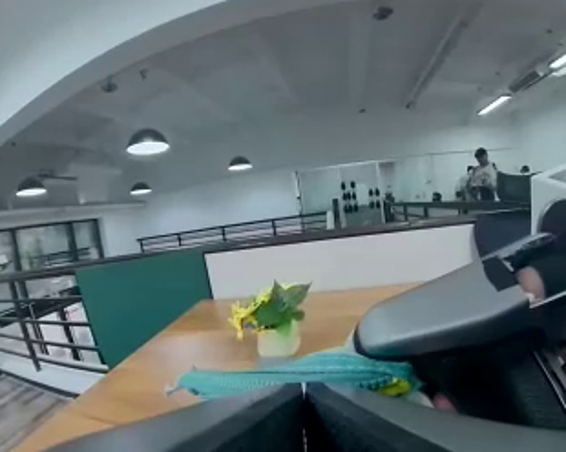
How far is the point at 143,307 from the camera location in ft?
3.844

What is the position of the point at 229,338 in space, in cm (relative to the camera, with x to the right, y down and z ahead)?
(-15.9, 32.2, 75.1)

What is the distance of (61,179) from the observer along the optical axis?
14.430ft

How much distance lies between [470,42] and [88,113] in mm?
5572

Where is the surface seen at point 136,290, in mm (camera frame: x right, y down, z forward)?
(-674, 286, 1169)

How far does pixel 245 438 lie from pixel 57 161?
244.45 inches

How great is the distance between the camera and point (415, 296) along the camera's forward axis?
116 millimetres

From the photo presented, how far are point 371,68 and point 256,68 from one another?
5.746ft

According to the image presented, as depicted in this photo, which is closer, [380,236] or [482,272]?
[482,272]

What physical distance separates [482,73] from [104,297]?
584.8 centimetres

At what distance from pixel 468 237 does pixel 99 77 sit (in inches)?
86.76

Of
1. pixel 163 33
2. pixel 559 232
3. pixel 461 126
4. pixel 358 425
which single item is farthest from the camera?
pixel 461 126

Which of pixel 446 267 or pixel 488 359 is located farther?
pixel 446 267

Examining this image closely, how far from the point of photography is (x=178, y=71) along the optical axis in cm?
338.6

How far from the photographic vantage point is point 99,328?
119.3cm

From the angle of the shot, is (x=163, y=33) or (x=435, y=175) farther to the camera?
(x=435, y=175)

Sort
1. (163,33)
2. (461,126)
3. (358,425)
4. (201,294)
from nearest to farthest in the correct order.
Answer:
(358,425)
(201,294)
(163,33)
(461,126)

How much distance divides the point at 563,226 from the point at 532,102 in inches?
254.68

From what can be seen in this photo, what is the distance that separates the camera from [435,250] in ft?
3.141

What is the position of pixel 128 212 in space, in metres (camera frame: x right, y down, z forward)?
(-3.286, -0.324, 5.546)

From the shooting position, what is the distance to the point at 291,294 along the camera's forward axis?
2.069ft

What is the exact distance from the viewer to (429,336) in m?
0.099

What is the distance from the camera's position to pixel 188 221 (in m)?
5.460
